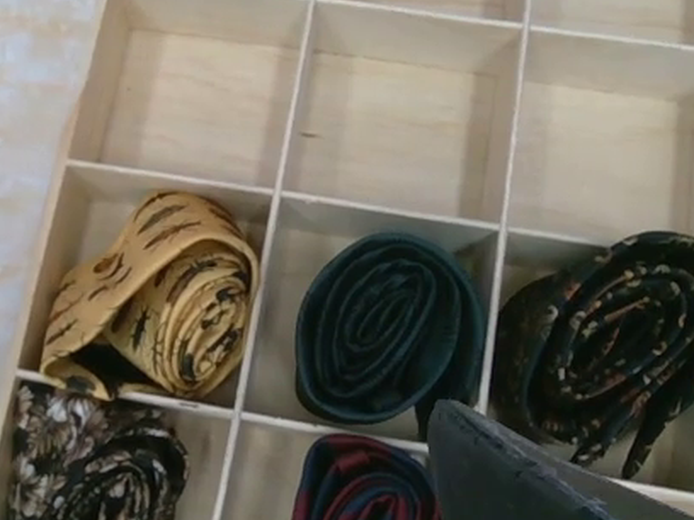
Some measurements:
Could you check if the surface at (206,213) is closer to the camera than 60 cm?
Yes.
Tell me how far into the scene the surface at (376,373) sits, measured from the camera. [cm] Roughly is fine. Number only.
34
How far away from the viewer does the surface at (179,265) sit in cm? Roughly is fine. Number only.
33
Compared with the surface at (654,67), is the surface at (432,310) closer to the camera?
Yes.
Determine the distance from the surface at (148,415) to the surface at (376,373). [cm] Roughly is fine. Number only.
11
